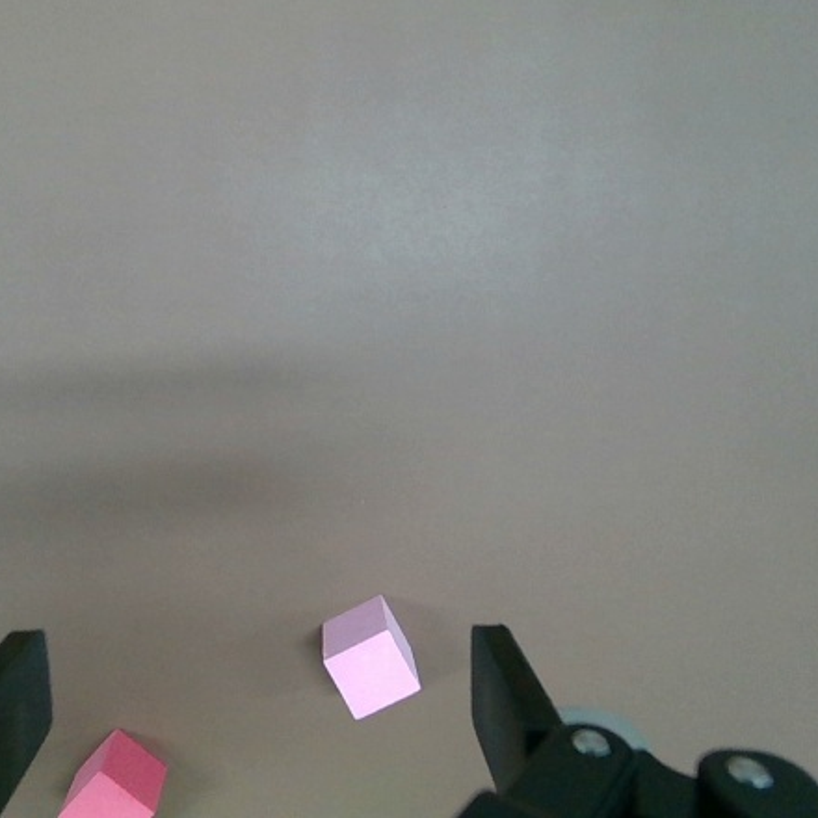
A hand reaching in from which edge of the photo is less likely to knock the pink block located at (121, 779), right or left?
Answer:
right
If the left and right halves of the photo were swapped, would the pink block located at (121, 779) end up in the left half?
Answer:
no
